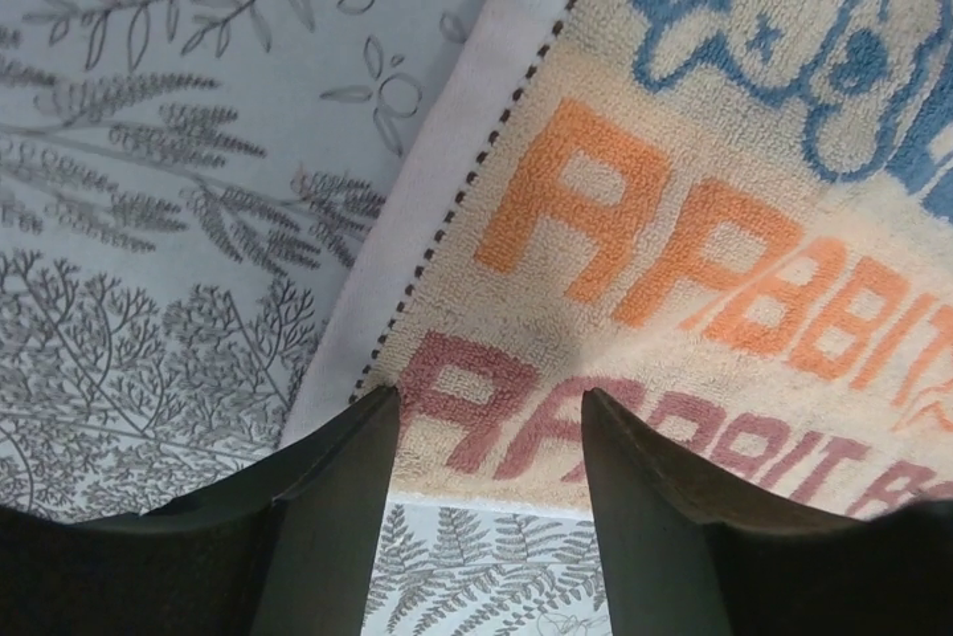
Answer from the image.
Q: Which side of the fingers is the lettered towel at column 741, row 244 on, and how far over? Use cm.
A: About 6.9 cm right, I think.
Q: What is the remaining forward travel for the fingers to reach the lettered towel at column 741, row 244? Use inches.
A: About 1.4 in, forward only.
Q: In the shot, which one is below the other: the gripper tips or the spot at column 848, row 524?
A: The spot at column 848, row 524 appears below the gripper tips in the shot.
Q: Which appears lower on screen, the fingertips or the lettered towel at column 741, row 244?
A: The fingertips are lower in the photo.
